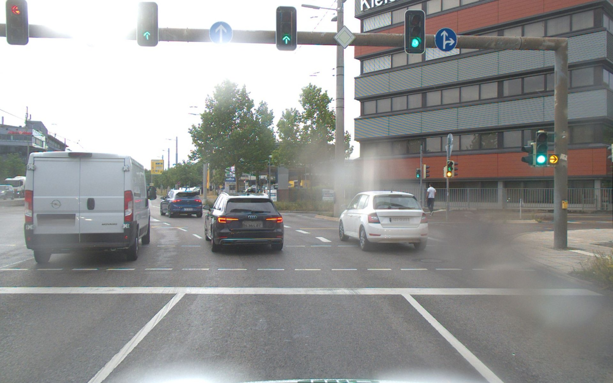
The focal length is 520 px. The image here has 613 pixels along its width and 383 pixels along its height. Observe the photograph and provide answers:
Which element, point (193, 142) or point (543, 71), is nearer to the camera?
point (543, 71)

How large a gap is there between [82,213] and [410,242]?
7.27m

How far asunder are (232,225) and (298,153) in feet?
92.0

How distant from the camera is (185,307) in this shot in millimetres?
6835

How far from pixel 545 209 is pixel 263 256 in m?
28.3

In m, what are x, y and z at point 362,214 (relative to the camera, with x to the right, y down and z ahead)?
(1.32, 0.64, 13.23)

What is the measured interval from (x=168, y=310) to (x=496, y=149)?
39.4 metres

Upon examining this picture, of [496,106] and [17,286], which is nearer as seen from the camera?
[17,286]

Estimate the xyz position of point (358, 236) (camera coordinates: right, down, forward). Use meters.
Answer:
(1.25, 1.22, 13.69)

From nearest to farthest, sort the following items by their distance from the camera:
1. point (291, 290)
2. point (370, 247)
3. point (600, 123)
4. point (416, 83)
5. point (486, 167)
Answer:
1. point (291, 290)
2. point (370, 247)
3. point (600, 123)
4. point (486, 167)
5. point (416, 83)

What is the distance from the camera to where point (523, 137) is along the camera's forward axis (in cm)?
4091

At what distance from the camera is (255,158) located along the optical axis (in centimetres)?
4374

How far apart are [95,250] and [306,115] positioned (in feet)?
91.6

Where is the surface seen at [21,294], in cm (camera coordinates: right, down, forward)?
(-425, 148, 755)

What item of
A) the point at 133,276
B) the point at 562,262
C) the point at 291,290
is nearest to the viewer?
the point at 291,290

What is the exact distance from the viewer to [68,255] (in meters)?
10.6

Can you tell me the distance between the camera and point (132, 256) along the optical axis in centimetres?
1066

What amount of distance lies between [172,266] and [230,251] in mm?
1847

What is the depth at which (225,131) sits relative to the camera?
44.4m

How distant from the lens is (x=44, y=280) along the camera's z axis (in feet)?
29.7

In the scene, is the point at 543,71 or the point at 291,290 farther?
the point at 543,71

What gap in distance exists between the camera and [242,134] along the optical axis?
42191 mm

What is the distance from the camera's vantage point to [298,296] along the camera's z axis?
7384 millimetres
